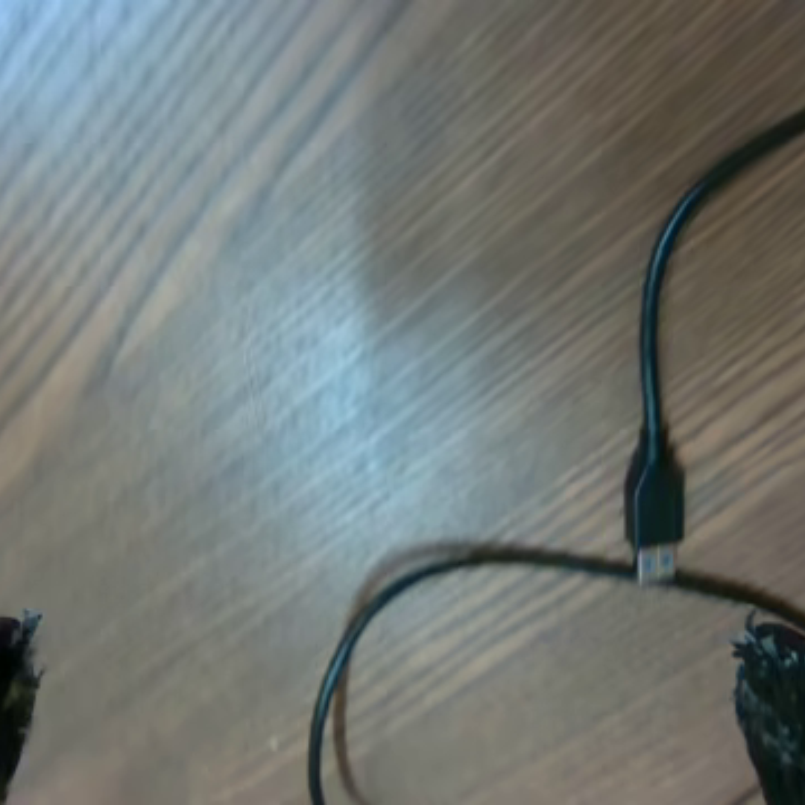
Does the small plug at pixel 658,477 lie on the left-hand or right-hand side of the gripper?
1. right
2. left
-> 1
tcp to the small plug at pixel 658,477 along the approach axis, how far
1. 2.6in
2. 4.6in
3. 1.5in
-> 2
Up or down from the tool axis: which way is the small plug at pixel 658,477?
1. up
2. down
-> 2
